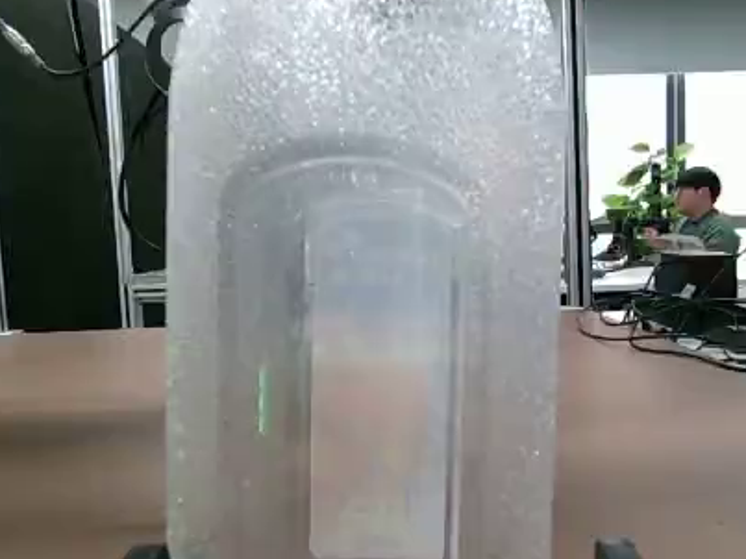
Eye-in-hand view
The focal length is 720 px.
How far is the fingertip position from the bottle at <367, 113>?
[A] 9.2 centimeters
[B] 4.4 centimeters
A
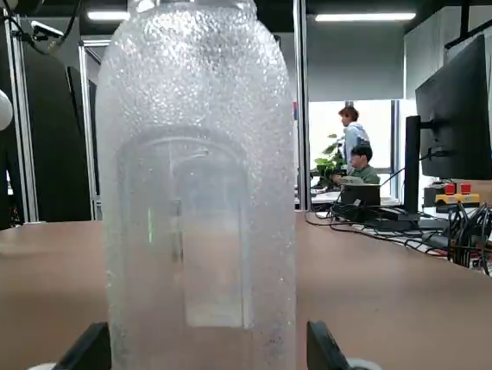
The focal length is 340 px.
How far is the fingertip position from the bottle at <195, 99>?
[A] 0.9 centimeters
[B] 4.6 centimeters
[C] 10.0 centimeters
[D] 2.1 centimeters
C
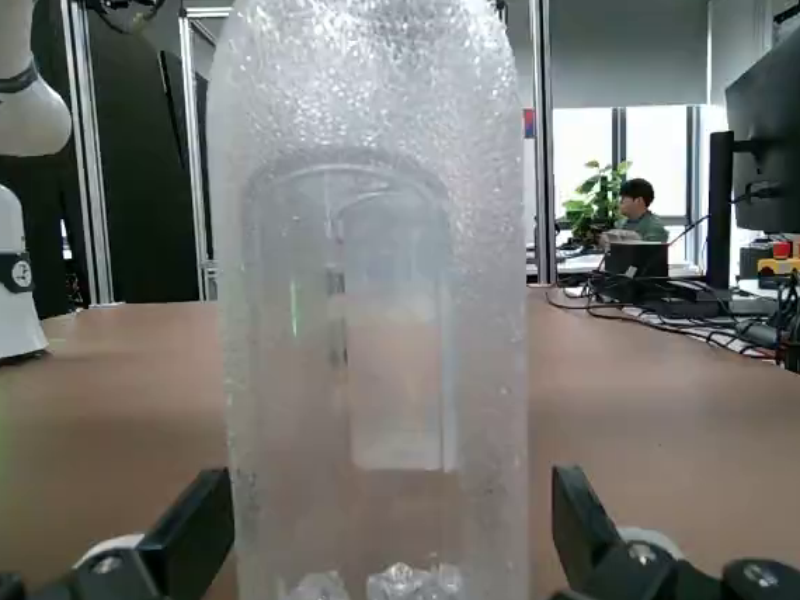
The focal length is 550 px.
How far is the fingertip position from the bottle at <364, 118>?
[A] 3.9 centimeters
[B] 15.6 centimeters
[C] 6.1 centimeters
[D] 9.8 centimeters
D
